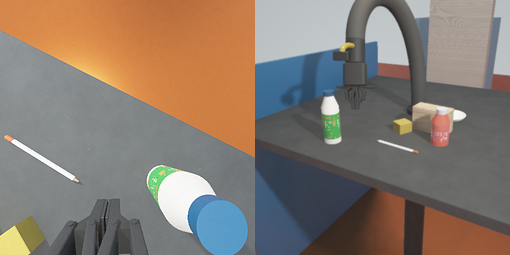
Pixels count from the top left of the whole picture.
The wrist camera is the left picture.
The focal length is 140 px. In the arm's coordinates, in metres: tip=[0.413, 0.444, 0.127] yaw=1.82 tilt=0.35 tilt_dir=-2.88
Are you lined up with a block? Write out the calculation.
Block: at (13, 245)
Spot straight below the gripper: (117, 187)
Offset right in the picture ≈ -0.130 m
Offset up in the picture ≈ -0.063 m
Picture right, in the arm's axes = (cos(yaw), sin(yaw)) = (cos(1.82), sin(1.82)) = (-0.247, 0.969)
Picture up, in the arm's axes = (-sin(yaw), cos(yaw)) = (-0.969, -0.247)
Move = offset right * picture right + offset up * picture up = -0.130 * (-0.247, 0.969) + (-0.063) * (-0.969, -0.247) = (0.093, -0.110) m
Target = tip + move = (0.413, 0.444) + (0.093, -0.110) = (0.506, 0.334) m
Distance to move = sqrt(0.093^2 + (-0.110)^2) = 0.144 m
Lined up (within 0.02 m)? 0.144 >= 0.02, so no
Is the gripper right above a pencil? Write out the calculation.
Pencil: at (41, 158)
Spot straight below the gripper: (117, 187)
Offset right in the picture ≈ -0.120 m
Offset up in the picture ≈ 0.047 m
Picture right, in the arm's axes = (cos(yaw), sin(yaw)) = (cos(1.82), sin(1.82)) = (-0.247, 0.969)
Picture up, in the arm's axes = (-sin(yaw), cos(yaw)) = (-0.969, -0.247)
Move = offset right * picture right + offset up * picture up = -0.120 * (-0.247, 0.969) + 0.047 * (-0.969, -0.247) = (-0.016, -0.128) m
Target = tip + move = (0.413, 0.444) + (-0.016, -0.128) = (0.397, 0.316) m
Distance to move = sqrt((-0.016)^2 + (-0.128)^2) = 0.129 m
Lined up (within 0.02 m)? 0.129 >= 0.02, so no
